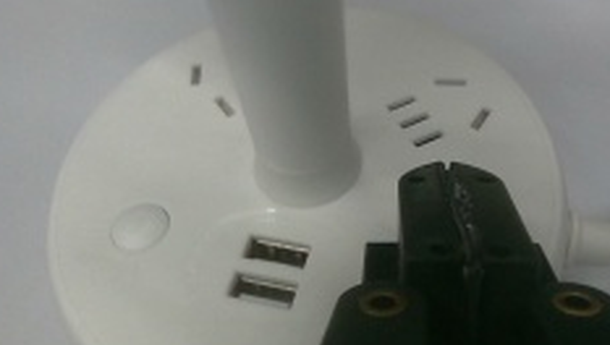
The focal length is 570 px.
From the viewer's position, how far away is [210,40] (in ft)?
0.522

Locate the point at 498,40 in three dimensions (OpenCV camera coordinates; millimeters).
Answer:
(67, -46, 191)

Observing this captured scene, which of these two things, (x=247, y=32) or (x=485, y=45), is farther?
(x=485, y=45)

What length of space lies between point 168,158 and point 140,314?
3.8 cm

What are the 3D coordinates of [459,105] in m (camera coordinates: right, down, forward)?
(0.038, -0.016, 0.137)

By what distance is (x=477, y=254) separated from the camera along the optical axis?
0.075 meters

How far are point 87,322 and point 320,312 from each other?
0.045m

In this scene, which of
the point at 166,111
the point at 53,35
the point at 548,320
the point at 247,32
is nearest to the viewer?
the point at 548,320

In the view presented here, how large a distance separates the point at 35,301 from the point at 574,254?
0.133 metres

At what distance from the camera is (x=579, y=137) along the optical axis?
0.164 metres

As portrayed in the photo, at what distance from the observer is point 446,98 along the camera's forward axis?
0.139 meters

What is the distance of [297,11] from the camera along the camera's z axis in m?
0.088

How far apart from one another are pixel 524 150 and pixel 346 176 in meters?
0.043

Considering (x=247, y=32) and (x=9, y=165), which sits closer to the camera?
(x=247, y=32)

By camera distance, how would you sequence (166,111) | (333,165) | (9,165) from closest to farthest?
(333,165) < (166,111) < (9,165)

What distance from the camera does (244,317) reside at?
112mm

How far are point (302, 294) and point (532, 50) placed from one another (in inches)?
4.96

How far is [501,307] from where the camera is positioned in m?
0.073

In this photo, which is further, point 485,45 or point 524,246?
point 485,45

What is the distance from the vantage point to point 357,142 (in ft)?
0.435

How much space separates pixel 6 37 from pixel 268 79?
15.5cm

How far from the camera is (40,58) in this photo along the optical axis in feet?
0.684

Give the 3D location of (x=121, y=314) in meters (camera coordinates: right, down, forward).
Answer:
(-0.035, 0.028, 0.117)
